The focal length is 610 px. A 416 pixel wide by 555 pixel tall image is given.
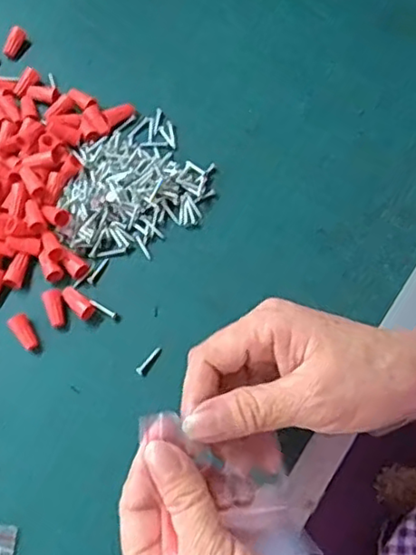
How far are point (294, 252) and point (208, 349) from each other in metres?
0.139

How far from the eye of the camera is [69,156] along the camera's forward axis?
0.403m

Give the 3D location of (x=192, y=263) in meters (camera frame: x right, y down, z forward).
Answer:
(-0.010, -0.010, 0.395)

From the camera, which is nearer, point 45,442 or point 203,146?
point 45,442

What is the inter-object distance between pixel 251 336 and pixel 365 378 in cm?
5.3

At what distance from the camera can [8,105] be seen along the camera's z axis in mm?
426

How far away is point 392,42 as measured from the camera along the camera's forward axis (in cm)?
47.2

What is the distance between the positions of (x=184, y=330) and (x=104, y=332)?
0.162 ft

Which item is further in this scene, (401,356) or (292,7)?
(292,7)

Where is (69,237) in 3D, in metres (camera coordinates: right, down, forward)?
(-0.089, -0.026, 0.387)

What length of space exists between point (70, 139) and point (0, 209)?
7.0 cm

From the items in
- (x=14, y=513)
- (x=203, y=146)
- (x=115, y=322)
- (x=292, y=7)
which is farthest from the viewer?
(x=292, y=7)

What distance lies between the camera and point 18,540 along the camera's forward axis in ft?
1.086

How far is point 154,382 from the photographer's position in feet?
1.202

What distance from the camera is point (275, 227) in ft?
1.346

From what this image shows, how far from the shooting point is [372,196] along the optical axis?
0.424 m

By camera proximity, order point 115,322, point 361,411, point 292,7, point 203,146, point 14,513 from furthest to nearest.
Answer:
point 292,7
point 203,146
point 115,322
point 14,513
point 361,411

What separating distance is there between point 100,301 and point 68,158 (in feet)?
0.328

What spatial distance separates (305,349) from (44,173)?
0.214m

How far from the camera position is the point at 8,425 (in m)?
0.354

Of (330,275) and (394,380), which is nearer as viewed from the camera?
(394,380)

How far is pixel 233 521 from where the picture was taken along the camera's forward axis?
31.2 cm

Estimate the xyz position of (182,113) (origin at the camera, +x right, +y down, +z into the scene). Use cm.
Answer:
(-1.9, -11.9, 44.0)
